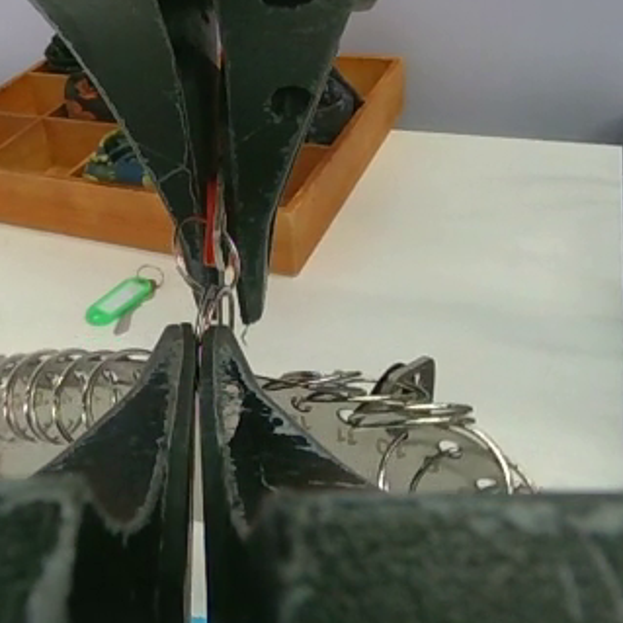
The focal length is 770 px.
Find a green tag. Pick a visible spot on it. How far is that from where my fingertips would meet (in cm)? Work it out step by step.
Where the fingertips would meet: at (199, 341), depth ~ 14.9 cm
Green tag: at (131, 291), depth ~ 49.2 cm
Forward = object depth - fingertip depth = 49.2 - 14.9 = 34.3 cm
Right of the fingertips ~ -4.9 cm
Down from the fingertips ~ 1.2 cm
Straight-line distance = sqrt(forward**2 + right**2 + down**2) = sqrt(34.3**2 + (-4.9)**2 + 1.2**2) = 34.7 cm
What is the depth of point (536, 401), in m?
0.380
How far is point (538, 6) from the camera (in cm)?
61.0
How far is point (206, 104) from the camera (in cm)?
15.2
